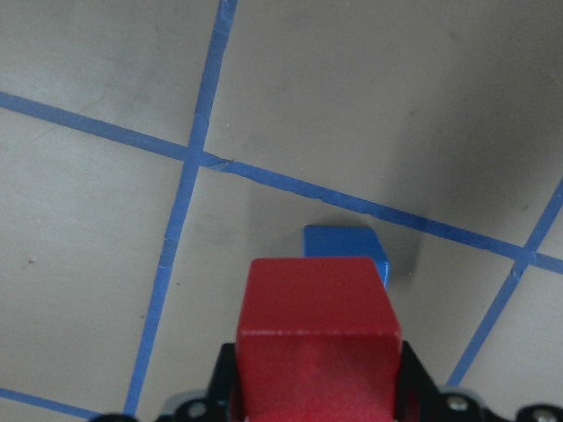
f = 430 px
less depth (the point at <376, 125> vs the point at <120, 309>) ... point at <376, 125>
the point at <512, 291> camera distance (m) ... 0.302
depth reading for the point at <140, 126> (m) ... 0.267
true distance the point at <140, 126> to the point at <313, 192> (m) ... 0.117
